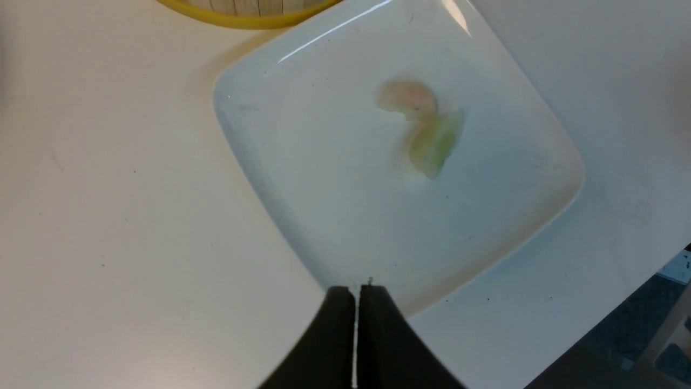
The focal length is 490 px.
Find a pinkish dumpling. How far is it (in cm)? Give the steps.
Position in the image: (406, 98)
Edge pixels: (379, 92), (436, 107)
Apparent size = sqrt((436 - 379)^2 + (107 - 92)^2) = 59 px
True size: about 4.7 cm
Depth = focal length * true size / apparent size = 490 * 4.7 / 59 = 39.0 cm
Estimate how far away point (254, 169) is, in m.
0.362
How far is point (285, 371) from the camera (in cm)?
7.8
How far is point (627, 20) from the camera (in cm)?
44.1
